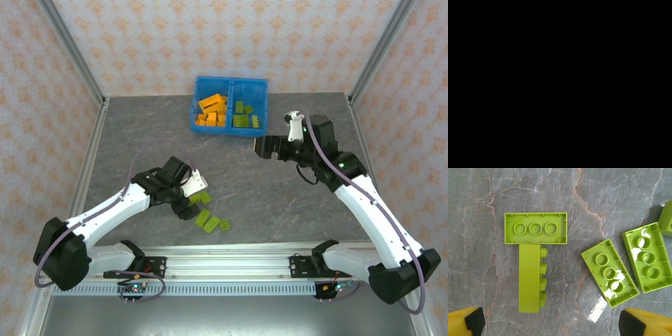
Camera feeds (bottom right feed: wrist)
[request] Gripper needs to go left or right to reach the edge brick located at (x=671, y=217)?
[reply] right
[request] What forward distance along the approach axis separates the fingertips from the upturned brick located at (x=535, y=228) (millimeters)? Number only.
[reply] 87
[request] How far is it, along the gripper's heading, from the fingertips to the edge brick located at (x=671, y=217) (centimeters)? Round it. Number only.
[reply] 7
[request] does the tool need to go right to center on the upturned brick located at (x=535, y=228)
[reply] no
